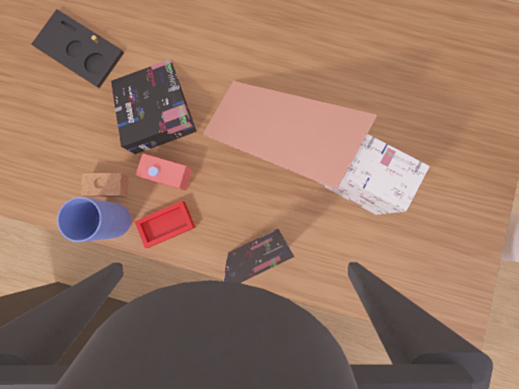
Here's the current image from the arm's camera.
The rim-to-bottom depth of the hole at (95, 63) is 0.7cm.
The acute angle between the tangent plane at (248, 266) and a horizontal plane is 78°.
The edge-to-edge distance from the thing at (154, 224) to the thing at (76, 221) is 1.3cm.
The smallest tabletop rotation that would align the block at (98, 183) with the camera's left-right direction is 0°.
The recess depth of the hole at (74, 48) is 0.5cm.
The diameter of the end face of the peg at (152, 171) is 1.4cm.
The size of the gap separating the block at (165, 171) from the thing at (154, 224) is 1.8cm.
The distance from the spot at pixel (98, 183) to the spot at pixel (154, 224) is 10.8cm.
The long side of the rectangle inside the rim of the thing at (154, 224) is 6.8cm.
